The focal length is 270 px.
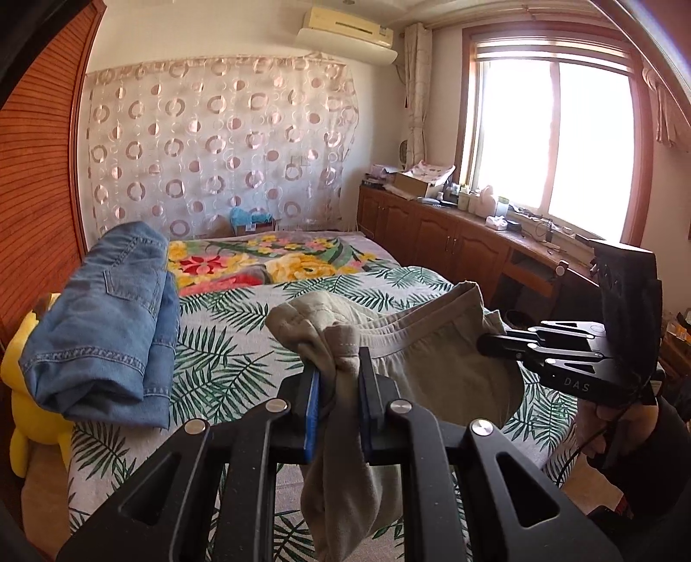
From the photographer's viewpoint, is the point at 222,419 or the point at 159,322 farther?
the point at 159,322

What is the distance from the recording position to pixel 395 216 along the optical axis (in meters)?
1.89

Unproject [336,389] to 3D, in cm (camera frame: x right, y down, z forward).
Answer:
(-0.1, 4.0, 10.2)

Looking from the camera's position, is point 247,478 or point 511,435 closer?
point 247,478

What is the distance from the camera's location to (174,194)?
156.4 cm

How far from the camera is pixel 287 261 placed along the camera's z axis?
116.0 cm

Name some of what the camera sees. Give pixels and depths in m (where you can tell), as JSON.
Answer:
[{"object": "grey-green cotton pants", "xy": [436, 359], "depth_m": 0.154}, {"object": "folded blue denim jeans", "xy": [108, 320]}]

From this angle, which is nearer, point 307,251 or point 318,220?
point 307,251

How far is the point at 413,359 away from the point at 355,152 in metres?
2.21

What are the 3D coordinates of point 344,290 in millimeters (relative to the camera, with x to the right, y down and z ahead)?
(11, 1, 462)

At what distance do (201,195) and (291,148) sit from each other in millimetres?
752

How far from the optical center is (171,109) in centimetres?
125.7

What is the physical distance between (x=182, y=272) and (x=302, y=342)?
1.05m

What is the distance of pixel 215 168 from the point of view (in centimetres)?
162.9

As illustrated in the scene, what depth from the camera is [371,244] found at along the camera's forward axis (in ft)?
4.89

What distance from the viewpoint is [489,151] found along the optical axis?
1.53m

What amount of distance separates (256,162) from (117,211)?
44.65 inches

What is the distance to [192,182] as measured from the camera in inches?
62.77
